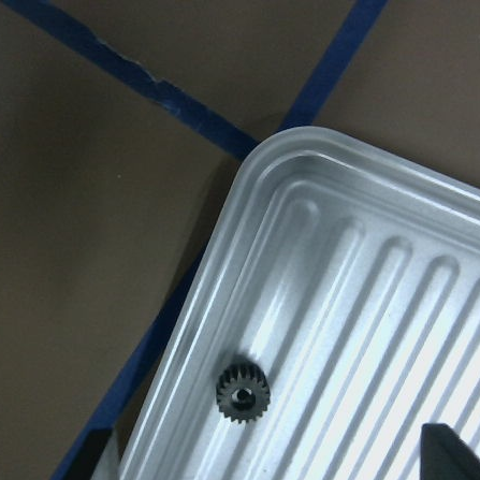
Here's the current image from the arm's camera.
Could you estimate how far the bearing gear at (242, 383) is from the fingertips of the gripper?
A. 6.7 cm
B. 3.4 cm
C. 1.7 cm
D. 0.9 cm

B

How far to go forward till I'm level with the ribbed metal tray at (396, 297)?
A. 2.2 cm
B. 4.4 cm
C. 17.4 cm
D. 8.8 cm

B

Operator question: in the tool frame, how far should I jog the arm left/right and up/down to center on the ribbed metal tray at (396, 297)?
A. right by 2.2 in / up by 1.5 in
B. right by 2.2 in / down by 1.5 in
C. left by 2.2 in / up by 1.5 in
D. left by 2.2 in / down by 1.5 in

A

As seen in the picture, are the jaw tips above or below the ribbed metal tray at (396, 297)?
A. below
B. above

A

